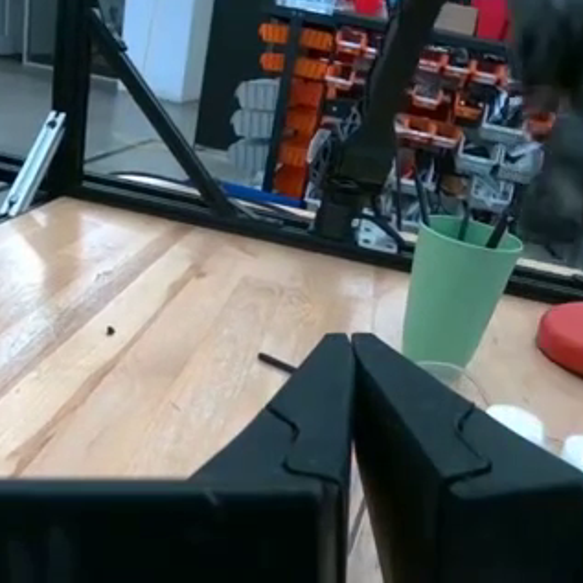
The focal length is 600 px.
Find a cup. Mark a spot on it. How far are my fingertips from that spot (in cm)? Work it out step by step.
Where the fingertips would meet: pixel (347, 359), depth ≈ 10.9 cm
Cup: pixel (460, 273), depth ≈ 47.5 cm
Ahead = object depth − fingertip depth = 47.5 − 10.9 = 36.6 cm
Right of the fingertips ≈ 12.6 cm
Down from the fingertips ≈ -0.6 cm
Straight-line distance = √(ahead² + right² + down²) = √(36.6² + 12.6² + (-0.6)²) = 38.7 cm
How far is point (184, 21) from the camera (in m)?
4.81
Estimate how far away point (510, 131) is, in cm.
209.7
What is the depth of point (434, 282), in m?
0.49
